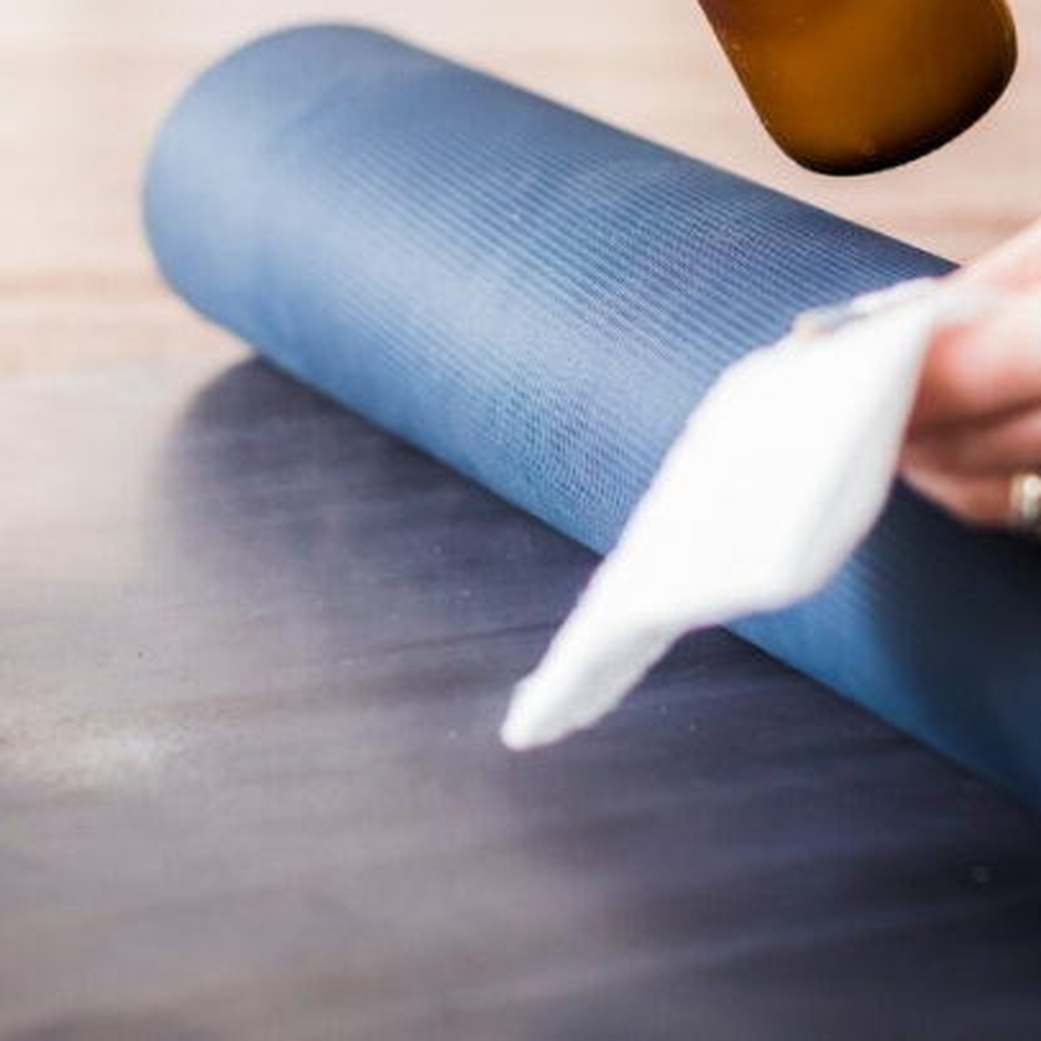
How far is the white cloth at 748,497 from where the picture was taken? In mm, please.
The white cloth at 748,497 sits about 1119 millimeters away.

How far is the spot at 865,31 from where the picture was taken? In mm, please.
The spot at 865,31 sits about 1333 millimeters away.

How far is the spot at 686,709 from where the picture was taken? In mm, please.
The spot at 686,709 sits about 1287 millimeters away.

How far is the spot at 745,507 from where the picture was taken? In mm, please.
The spot at 745,507 sits about 1117 millimeters away.

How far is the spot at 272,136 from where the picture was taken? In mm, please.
The spot at 272,136 sits about 1639 millimeters away.

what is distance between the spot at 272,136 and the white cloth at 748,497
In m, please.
About 0.550 meters, straight-line.

